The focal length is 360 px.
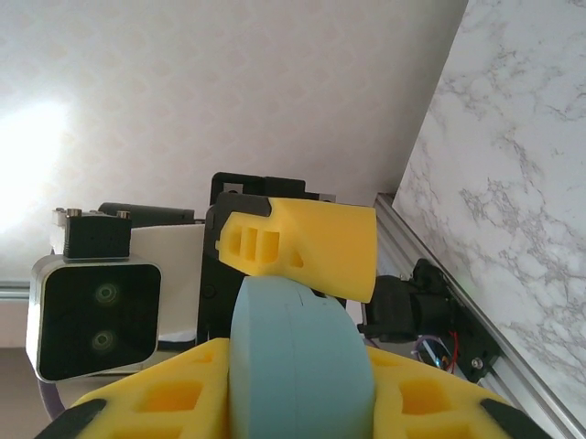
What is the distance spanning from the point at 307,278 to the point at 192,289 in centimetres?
8.9

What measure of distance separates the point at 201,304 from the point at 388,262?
0.61 metres

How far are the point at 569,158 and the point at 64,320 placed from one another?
0.47 meters

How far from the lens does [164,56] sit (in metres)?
0.56

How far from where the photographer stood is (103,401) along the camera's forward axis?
6.8 cm

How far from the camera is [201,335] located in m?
0.16

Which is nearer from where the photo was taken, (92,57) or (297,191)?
(297,191)

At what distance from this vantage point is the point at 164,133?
2.028ft

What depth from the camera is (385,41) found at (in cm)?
62.0

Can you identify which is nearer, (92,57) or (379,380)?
(379,380)

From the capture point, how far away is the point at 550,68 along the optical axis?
1.351 feet

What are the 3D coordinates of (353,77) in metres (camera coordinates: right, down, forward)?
(0.108, -0.258, 0.639)

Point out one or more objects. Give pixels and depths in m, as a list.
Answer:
- case [298,367]: 0.065 m

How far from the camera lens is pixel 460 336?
0.50m

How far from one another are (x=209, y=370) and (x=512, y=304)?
18.27 inches

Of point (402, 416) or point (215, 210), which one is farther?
point (215, 210)

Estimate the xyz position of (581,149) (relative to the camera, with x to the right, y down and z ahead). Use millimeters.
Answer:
(299, -75, 371)

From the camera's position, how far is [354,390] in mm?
66
